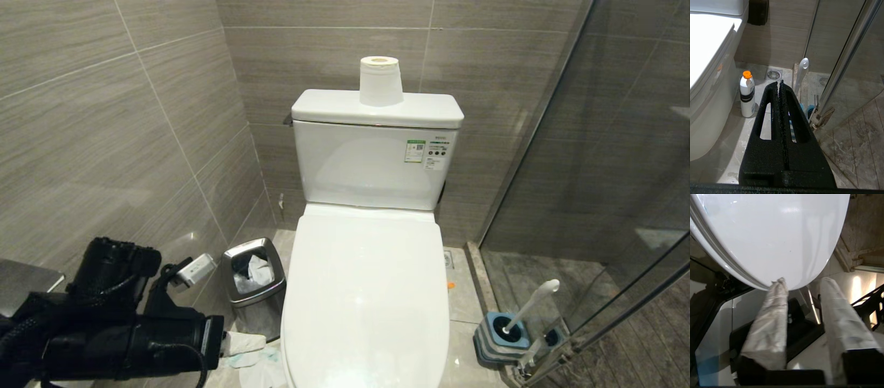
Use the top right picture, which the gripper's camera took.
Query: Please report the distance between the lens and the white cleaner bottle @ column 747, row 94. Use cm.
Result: 67.3 cm
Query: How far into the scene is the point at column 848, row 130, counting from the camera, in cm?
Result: 74.5 cm
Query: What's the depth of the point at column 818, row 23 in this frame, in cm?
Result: 79.8 cm
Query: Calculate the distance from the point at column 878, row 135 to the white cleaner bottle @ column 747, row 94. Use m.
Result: 0.546 m
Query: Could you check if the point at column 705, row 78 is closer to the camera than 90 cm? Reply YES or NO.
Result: YES
